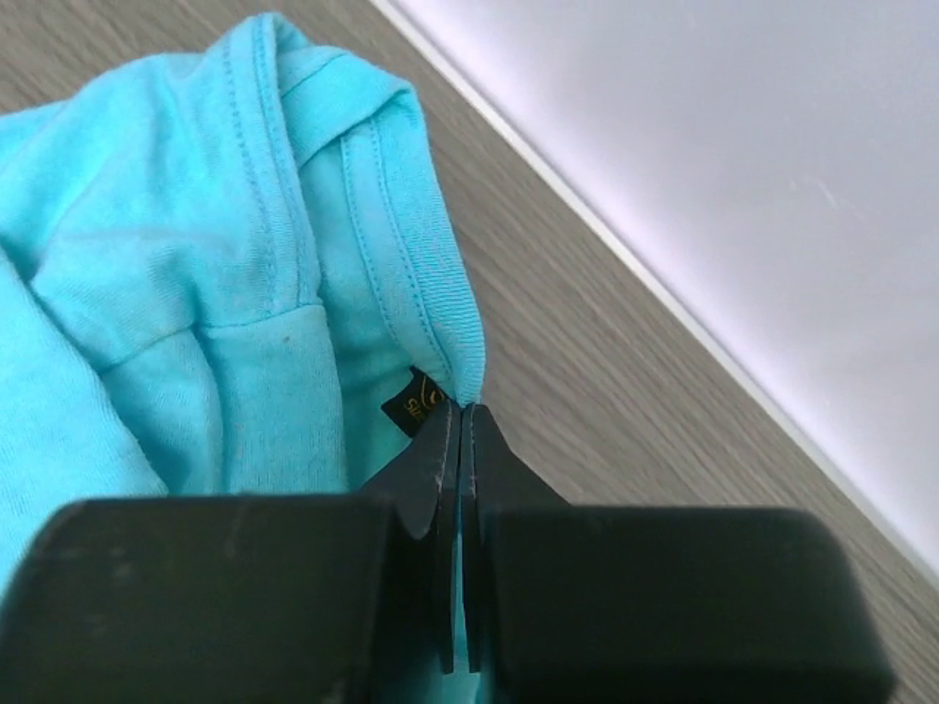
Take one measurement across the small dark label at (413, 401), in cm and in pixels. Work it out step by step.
Physical size: about 1.3 cm
Endpoints: (394, 423), (432, 382)
Size in pixels = sqrt((432 - 394)^2 + (423 - 382)^2) = 56 px
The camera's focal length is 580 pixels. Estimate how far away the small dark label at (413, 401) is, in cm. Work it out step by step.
Depth = focal length * physical size / size in pixels = 580 * 1.3 / 56 = 13.5 cm
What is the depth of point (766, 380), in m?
0.198
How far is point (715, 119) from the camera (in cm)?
15.5
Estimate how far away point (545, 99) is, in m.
0.169
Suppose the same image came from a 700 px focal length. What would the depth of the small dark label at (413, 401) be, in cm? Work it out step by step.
Depth = focal length * physical size / size in pixels = 700 * 1.3 / 56 = 16.2 cm
